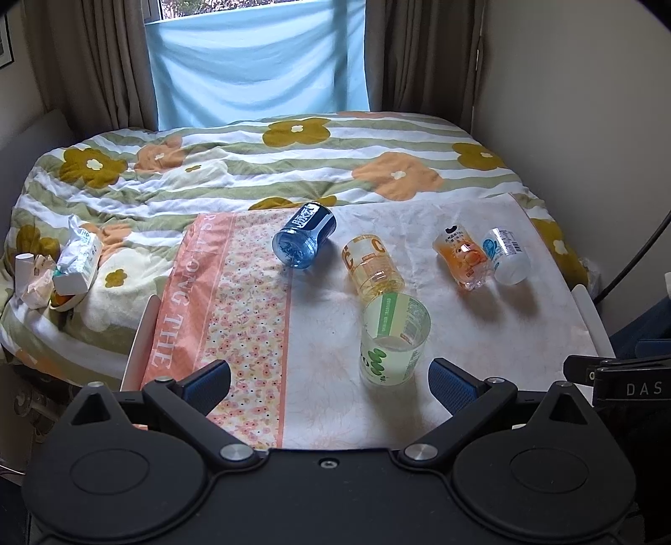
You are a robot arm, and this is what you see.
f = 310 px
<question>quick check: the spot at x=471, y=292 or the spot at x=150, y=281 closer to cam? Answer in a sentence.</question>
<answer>Of the spot at x=471, y=292 and the spot at x=150, y=281, the shallower in depth is the spot at x=471, y=292.</answer>
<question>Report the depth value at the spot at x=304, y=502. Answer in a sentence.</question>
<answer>The depth of the spot at x=304, y=502 is 5 centimetres.</answer>
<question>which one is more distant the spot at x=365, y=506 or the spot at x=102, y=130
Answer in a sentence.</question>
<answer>Between the spot at x=365, y=506 and the spot at x=102, y=130, the object deeper in the scene is the spot at x=102, y=130.</answer>
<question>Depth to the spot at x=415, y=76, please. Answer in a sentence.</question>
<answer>The spot at x=415, y=76 appears at a camera distance of 124 centimetres.</answer>
